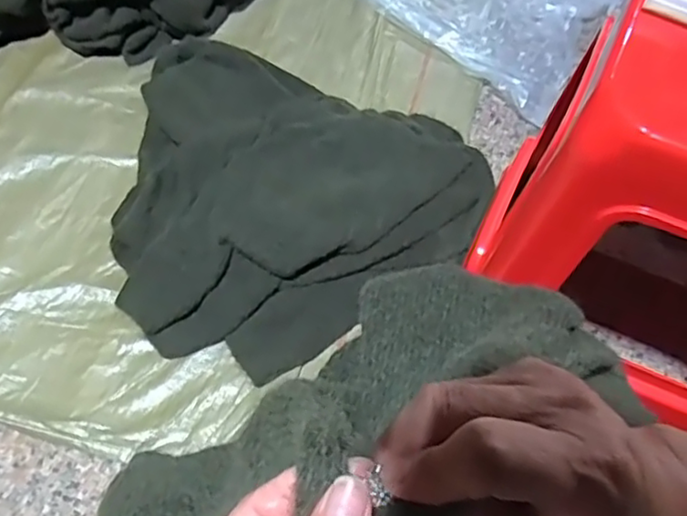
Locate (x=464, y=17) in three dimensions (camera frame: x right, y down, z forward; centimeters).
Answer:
(23.9, -47.5, 127.2)

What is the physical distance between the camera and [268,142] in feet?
3.457

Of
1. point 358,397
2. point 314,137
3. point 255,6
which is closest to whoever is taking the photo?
point 358,397

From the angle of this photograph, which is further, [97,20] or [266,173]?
[97,20]

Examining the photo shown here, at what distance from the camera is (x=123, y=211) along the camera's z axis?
1051 mm

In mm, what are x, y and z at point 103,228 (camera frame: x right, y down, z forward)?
(-392, -48, 1051)

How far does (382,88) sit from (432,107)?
9.9 centimetres

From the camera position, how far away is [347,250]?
36.81 inches

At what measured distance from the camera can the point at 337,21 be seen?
128.6 centimetres

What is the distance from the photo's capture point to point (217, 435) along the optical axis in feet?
2.935

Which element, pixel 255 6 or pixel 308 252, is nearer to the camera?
pixel 308 252

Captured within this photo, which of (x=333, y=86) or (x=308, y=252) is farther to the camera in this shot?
(x=333, y=86)

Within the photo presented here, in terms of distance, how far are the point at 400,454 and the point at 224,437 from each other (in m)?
0.730

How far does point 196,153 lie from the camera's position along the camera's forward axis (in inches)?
41.88

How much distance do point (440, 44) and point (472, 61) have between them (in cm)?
7.4

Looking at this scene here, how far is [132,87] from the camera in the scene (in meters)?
1.170

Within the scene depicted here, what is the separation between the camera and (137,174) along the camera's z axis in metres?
1.091

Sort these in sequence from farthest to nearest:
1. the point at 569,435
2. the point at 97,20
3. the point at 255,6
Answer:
the point at 255,6 > the point at 97,20 > the point at 569,435

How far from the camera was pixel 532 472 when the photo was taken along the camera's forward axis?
0.179 meters

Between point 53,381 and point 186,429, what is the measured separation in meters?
0.209

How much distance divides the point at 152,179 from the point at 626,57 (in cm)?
72.2

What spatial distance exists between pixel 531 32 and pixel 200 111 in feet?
2.143

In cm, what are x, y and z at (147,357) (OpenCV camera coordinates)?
(-28.9, 14.7, 94.8)
